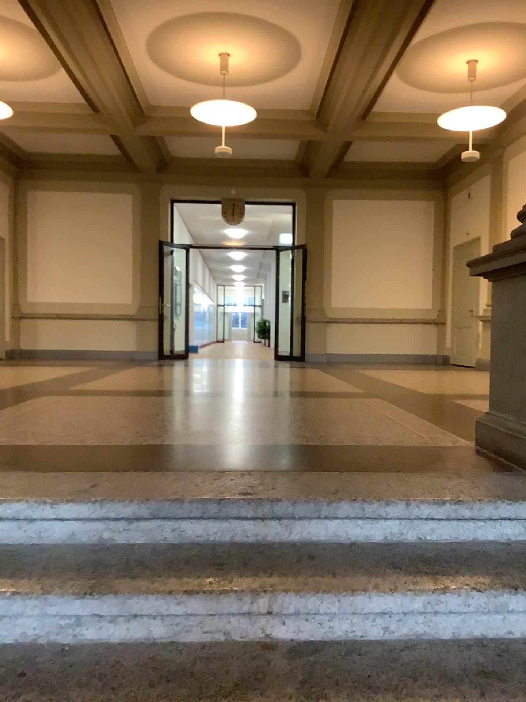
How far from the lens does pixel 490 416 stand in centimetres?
262

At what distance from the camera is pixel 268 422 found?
3334 mm

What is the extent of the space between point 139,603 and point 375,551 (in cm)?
74

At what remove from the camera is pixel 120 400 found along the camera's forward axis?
4043 millimetres

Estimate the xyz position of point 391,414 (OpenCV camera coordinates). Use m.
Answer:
(0.80, 0.44, 3.62)

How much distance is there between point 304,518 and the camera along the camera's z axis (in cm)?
195

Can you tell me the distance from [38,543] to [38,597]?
1.02 feet

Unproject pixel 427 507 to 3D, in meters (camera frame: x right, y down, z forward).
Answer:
(0.56, 0.55, 1.97)

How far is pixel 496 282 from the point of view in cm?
256

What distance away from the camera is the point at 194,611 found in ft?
5.26

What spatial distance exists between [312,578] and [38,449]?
1.48m

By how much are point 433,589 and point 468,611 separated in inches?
4.6

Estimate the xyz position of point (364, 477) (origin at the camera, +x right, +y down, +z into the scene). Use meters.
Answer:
(0.38, 0.50, 2.18)

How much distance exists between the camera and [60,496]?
1933 mm

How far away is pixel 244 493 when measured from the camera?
197cm

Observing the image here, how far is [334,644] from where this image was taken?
1.59m

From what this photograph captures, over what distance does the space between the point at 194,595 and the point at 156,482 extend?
549 millimetres

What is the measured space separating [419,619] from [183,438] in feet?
4.98
